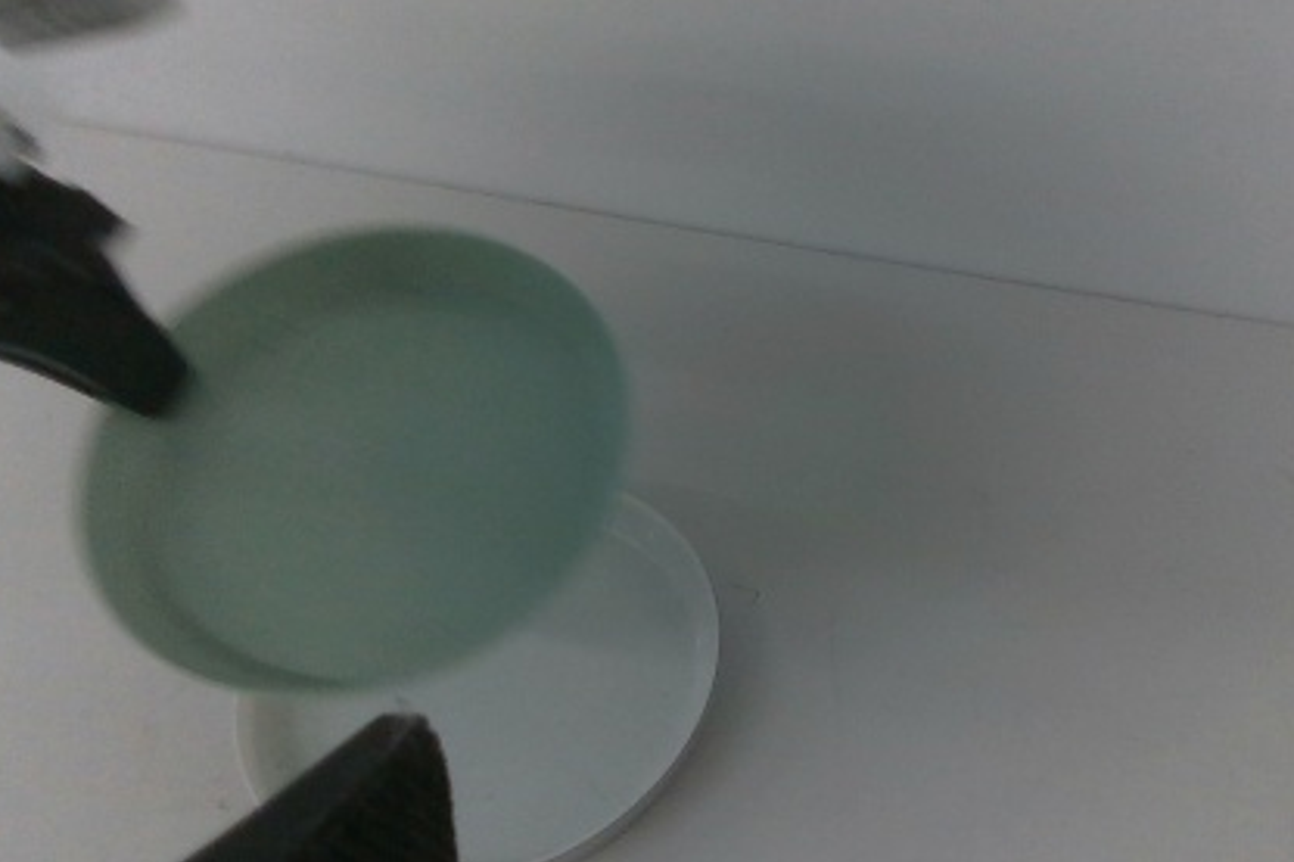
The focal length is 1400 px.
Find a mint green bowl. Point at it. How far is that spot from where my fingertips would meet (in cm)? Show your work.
Where the fingertips would meet: at (881, 823), depth ~ 11.9 cm
Mint green bowl: at (349, 515), depth ~ 47.8 cm
Forward = object depth - fingertip depth = 47.8 - 11.9 = 35.9 cm
Right of the fingertips ~ -16.0 cm
Down from the fingertips ~ -0.9 cm
Distance = sqrt(forward**2 + right**2 + down**2) = sqrt(35.9**2 + (-16.0)**2 + (-0.9)**2) = 39.3 cm
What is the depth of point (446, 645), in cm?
44.8
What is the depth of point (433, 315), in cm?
51.0
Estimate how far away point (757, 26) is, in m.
0.64
